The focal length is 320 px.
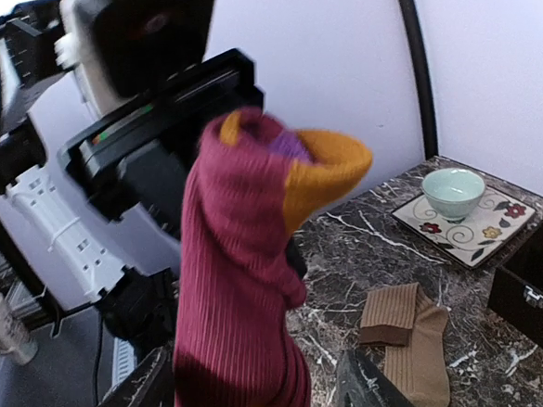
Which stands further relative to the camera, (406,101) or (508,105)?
(406,101)

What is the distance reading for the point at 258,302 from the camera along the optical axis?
98 mm

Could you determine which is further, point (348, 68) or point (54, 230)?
point (348, 68)

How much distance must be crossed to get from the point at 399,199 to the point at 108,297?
1.847ft

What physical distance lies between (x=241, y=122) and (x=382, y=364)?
0.360 m

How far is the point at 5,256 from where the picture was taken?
48.2 cm

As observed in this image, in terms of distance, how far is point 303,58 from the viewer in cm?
59.2

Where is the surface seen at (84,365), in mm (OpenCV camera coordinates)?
(-323, 286, 440)

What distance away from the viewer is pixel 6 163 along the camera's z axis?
301mm

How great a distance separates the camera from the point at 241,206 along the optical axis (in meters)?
0.090

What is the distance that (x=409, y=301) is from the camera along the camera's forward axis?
1.285 feet

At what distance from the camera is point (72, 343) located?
0.497 metres

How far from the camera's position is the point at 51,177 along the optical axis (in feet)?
1.622

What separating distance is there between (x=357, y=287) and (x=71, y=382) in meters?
0.505

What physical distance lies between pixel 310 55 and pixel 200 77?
1.743 ft

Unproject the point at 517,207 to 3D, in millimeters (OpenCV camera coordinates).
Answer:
(451, 7, 464)

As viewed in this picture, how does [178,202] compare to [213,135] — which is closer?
[213,135]
